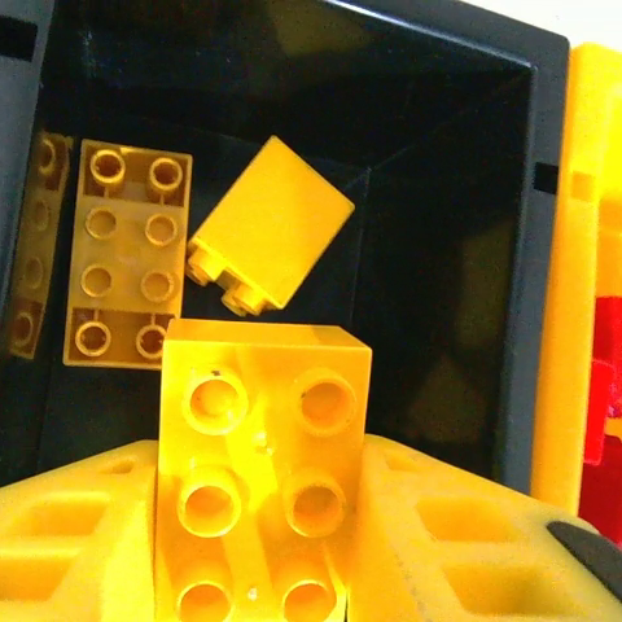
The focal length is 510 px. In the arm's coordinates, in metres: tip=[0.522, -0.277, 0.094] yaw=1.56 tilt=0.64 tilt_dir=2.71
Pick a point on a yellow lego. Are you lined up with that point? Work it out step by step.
Yellow lego: at (270, 230)
Going straight down, the gripper lands at: (254, 466)
Error right in the picture ≈ 0.015 m
Error up in the picture ≈ 0.054 m
Picture right, in the arm's axes = (cos(yaw), sin(yaw)) = (cos(1.56), sin(1.56)) = (0.011, 1.000)
Picture up, in the arm's axes = (-sin(yaw), cos(yaw)) = (-1.000, 0.011)
Move = error right · picture right + error up · picture up = 0.015 · (0.011, 1.000) + 0.054 · (-1.000, 0.011) = (-0.054, 0.016) m
New position = tip + move = (0.522, -0.277) + (-0.054, 0.016) = (0.468, -0.261) m
Distance to move = √((-0.054)² + 0.016²) = 0.056 m
Lined up (within 0.02 m)? 0.056 ≥ 0.02, so no
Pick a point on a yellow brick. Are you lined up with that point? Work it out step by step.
Yellow brick: at (135, 191)
Going straight down, the gripper lands at: (254, 466)
Error right in the picture ≈ -0.021 m
Error up in the picture ≈ 0.067 m
Picture right, in the arm's axes = (cos(yaw), sin(yaw)) = (cos(1.56), sin(1.56)) = (0.011, 1.000)
Picture up, in the arm's axes = (-sin(yaw), cos(yaw)) = (-1.000, 0.011)
Move = error right · picture right + error up · picture up = -0.021 · (0.011, 1.000) + 0.067 · (-1.000, 0.011) = (-0.067, -0.020) m
New position = tip + move = (0.522, -0.277) + (-0.067, -0.020) = (0.455, -0.297) m
Distance to move = √((-0.067)² + (-0.020)²) = 0.070 m
Lined up (within 0.02 m)? 0.070 ≥ 0.02, so no
